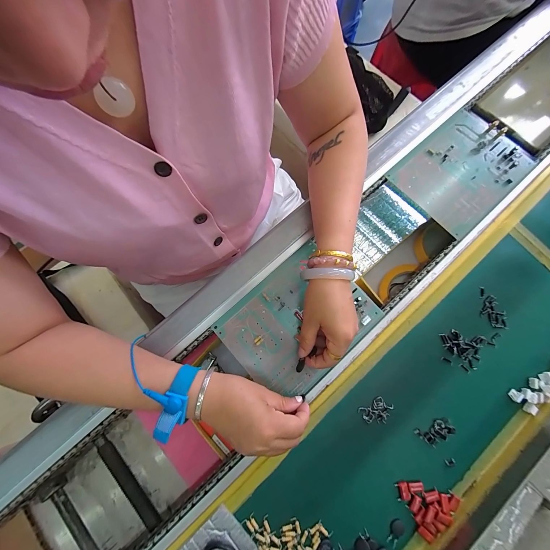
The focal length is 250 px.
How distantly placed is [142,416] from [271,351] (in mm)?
249

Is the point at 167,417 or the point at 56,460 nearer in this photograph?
the point at 167,417

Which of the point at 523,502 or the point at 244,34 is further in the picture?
the point at 523,502

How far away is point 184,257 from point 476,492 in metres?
0.45

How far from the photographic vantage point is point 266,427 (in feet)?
0.80

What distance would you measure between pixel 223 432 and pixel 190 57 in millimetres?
324

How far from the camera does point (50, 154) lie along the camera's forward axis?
0.18m

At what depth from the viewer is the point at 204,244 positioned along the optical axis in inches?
13.26

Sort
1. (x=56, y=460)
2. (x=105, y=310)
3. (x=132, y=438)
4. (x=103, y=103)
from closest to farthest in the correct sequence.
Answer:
(x=103, y=103)
(x=56, y=460)
(x=132, y=438)
(x=105, y=310)

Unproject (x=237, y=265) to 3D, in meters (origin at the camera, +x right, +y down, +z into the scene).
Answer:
(-0.051, -0.013, 0.351)

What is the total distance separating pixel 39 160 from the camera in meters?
0.18

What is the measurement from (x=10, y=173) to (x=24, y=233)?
5.8cm

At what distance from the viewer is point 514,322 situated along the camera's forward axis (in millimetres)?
325

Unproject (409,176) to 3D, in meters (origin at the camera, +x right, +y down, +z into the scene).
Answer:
(0.206, -0.150, 0.389)

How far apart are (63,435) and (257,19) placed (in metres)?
0.47

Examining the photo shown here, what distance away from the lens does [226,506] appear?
0.28 meters

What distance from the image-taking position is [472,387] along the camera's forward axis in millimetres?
314

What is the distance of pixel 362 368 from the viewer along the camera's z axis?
1.045 feet

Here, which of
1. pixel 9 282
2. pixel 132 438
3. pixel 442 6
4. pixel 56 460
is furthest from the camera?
pixel 442 6

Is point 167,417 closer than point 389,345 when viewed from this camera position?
Yes

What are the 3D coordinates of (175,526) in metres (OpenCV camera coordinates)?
(-0.114, 0.288, 0.292)

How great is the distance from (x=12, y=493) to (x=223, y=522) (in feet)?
0.83

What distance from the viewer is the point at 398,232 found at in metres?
0.47
